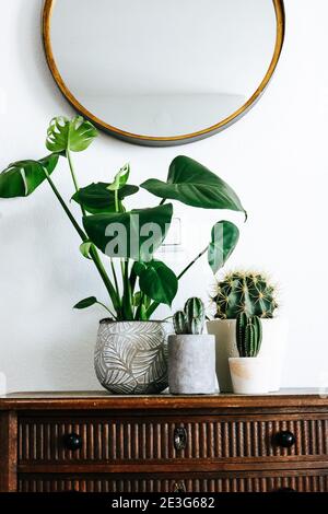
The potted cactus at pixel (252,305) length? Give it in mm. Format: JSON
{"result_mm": 264}
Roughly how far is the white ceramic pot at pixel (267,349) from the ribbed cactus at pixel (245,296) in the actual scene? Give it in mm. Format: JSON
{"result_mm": 122}
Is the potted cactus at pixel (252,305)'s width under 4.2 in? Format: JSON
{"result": false}
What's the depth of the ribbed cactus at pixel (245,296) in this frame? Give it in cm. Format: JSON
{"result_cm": 230.5}
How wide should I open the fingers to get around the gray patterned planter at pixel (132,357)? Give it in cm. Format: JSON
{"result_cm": 16.0}
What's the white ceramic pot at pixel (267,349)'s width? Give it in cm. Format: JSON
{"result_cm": 17.0}
